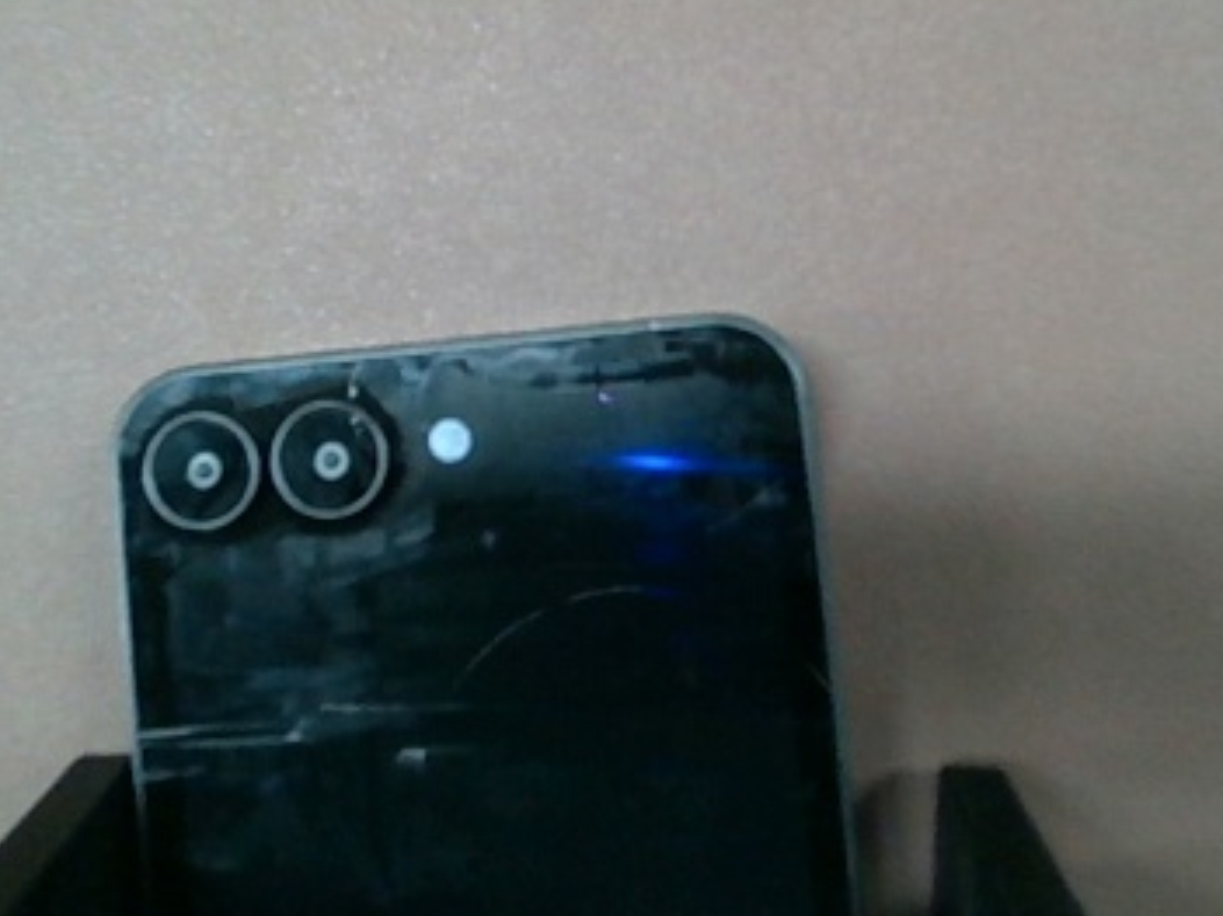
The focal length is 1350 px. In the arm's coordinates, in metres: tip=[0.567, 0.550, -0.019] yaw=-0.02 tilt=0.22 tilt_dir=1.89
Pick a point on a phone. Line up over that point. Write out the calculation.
Phone: at (489, 747)
Spot straight below the gripper: (554, 798)
Gap right in the picture ≈ -0.002 m
Gap up in the picture ≈ 0.013 m
Picture right, in the arm's axes = (cos(yaw), sin(yaw)) = (cos(-0.02), sin(-0.02)) = (1.000, -0.020)
Picture up, in the arm's axes = (-sin(yaw), cos(yaw)) = (0.020, 1.000)
Move = gap right × picture right + gap up × picture up = -0.002 × (1.000, -0.020) + 0.013 × (0.020, 1.000) = (-0.002, 0.013) m
Goal = tip + move = (0.567, 0.550) + (-0.002, 0.013) = (0.565, 0.563) m
Length of the move = √((-0.002)² + 0.013²) = 0.013 m
Lined up to begin with (within 0.02 m)? 0.013 < 0.02, so yes
